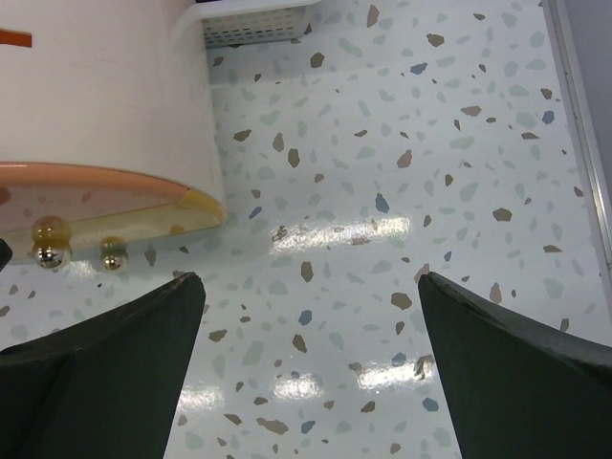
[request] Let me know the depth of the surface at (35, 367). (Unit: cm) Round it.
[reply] 6
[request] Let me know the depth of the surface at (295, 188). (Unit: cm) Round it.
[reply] 39
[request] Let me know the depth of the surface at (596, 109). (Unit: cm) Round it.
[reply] 40
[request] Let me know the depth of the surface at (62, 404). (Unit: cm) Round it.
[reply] 7
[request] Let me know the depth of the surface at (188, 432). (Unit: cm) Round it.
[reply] 36
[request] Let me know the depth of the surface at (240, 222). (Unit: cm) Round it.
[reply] 39
